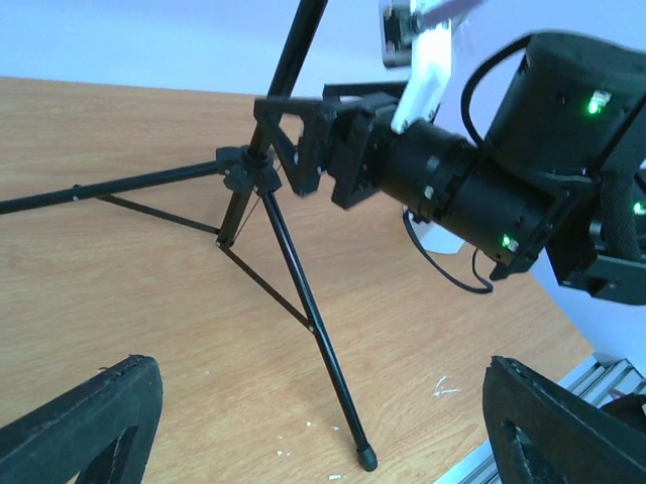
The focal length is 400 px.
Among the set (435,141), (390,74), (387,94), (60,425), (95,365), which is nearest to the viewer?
(60,425)

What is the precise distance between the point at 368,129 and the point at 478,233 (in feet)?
0.30

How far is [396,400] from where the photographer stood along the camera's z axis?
0.47m

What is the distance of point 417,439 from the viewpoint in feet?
1.49

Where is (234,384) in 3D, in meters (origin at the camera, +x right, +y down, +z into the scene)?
(-0.089, 0.152, 0.410)

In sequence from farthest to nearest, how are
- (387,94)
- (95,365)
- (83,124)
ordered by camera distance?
(83,124)
(95,365)
(387,94)

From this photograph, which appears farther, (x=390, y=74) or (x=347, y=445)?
(x=390, y=74)

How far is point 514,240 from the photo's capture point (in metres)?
0.22

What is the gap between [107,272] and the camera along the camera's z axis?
1.415 feet

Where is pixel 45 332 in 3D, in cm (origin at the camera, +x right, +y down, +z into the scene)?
(-25.9, 8.8, 37.0)

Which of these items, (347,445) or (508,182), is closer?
(508,182)

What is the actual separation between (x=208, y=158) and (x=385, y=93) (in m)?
0.40

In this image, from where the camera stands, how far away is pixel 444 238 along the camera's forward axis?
0.67 metres

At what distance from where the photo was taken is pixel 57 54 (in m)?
0.56

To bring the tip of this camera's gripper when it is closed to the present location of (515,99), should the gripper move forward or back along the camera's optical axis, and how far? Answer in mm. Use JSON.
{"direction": "forward", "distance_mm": 98}

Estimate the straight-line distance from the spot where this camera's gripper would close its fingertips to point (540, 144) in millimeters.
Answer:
164

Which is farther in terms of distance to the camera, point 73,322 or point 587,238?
point 73,322

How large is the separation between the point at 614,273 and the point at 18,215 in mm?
539

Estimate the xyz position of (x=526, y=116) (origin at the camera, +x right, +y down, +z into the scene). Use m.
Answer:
(0.100, -0.059, 0.189)

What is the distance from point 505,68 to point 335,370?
72.4 cm

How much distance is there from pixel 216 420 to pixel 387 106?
1.064ft

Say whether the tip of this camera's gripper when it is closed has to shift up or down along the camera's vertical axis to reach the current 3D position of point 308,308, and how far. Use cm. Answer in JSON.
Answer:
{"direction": "down", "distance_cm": 3.4}

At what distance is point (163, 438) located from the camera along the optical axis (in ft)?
1.16

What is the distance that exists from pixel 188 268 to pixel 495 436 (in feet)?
1.41

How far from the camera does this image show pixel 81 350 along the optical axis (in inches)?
14.67

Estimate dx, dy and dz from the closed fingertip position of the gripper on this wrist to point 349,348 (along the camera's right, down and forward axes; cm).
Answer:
(3.7, 10.3, 39.9)

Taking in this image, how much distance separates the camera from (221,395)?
0.40 m
